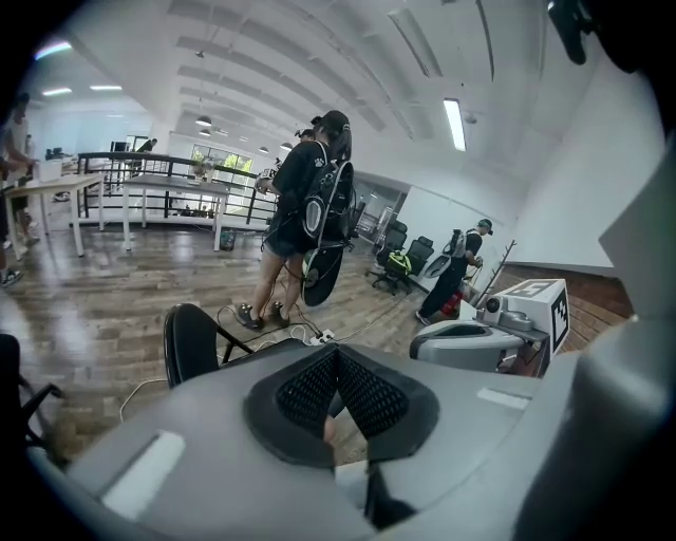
Prompt: Is point column 459, row 356 more distant from the camera than 0.058 m? Yes or no?
Response: Yes.

Prompt: How much depth separates point column 358, row 324 from point column 412, row 216, in meters? Round it.
Response: 1.7 m.

Prompt: point column 462, row 156 vs point column 378, row 321, which is further away
Response: Point column 462, row 156.

